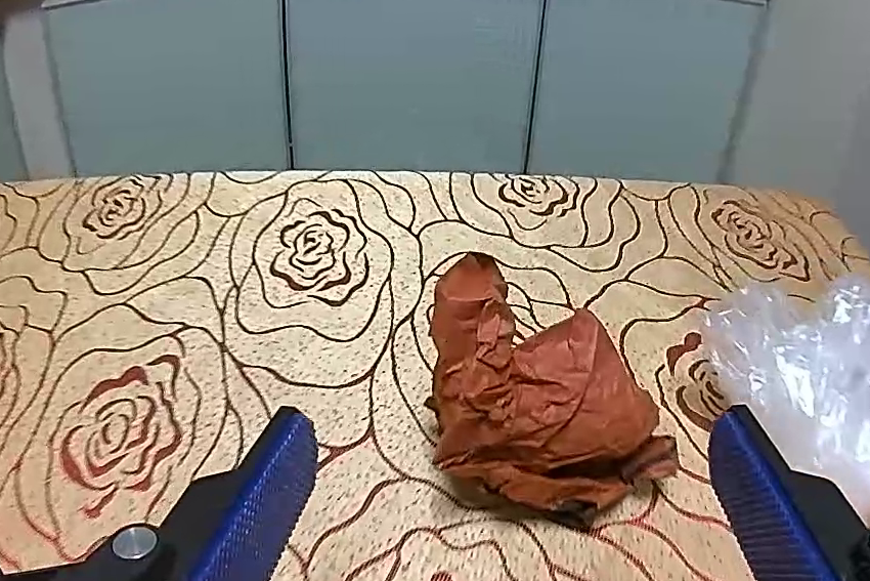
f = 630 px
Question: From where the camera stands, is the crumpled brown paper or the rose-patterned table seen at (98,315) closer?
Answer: The crumpled brown paper

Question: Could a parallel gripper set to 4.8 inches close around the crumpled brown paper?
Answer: Yep

